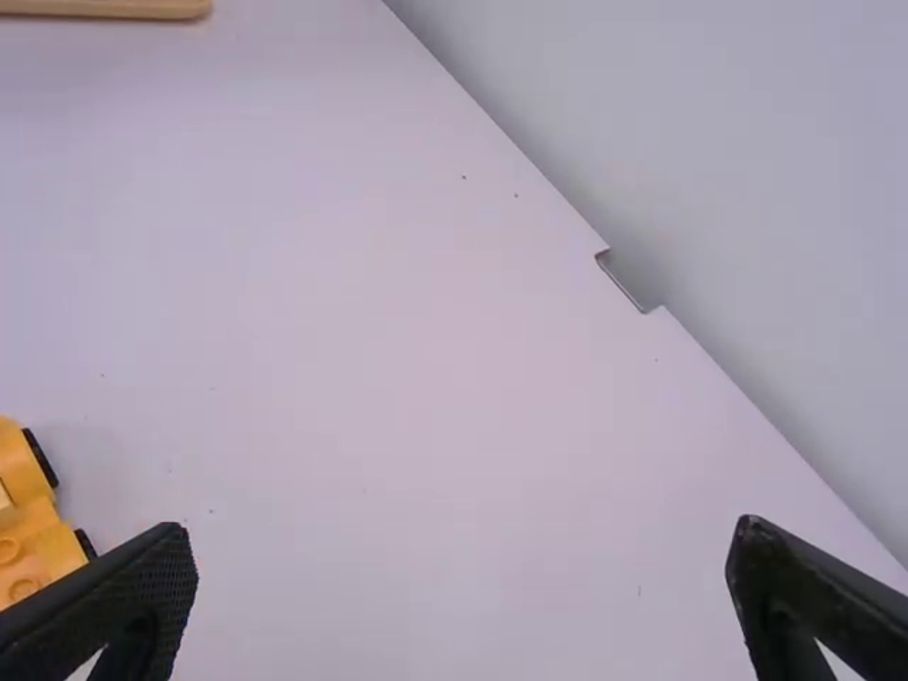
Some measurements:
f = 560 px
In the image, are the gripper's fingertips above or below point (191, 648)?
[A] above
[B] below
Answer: [A]
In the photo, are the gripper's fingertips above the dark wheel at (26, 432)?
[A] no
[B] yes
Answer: [A]
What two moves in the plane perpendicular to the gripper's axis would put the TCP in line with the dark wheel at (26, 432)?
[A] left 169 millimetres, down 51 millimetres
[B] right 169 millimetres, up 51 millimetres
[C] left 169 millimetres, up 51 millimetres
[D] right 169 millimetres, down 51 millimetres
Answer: [A]
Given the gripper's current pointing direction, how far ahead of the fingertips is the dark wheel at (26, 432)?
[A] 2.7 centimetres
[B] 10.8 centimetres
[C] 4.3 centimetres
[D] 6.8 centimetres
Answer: [B]
